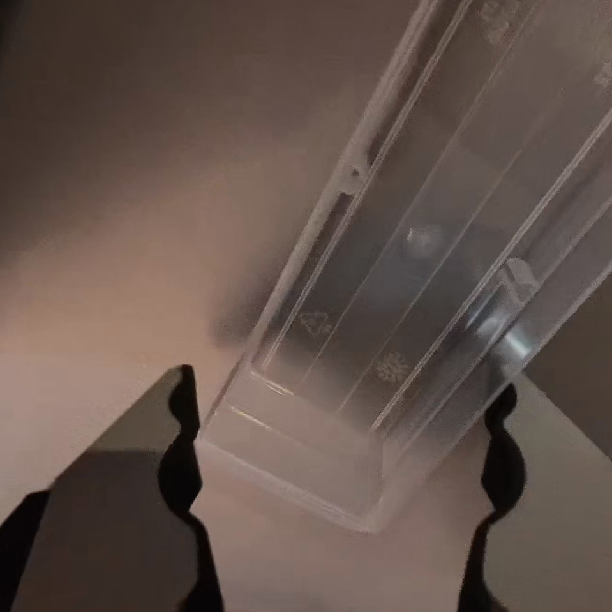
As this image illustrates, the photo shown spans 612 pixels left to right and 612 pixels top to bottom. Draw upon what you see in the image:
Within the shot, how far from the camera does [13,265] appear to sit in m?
0.164

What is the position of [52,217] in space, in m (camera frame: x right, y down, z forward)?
(-0.069, -0.021, 0.157)

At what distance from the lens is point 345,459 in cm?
14.2

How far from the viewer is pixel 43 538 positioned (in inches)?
3.00

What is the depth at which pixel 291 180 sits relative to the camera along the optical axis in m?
0.144

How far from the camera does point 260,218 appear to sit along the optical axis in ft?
0.487

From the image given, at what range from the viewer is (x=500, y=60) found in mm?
117

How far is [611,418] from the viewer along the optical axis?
151mm

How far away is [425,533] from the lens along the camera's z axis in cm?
17.8

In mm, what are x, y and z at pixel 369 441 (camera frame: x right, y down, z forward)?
(19, 42, 147)

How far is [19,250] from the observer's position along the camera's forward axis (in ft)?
0.533
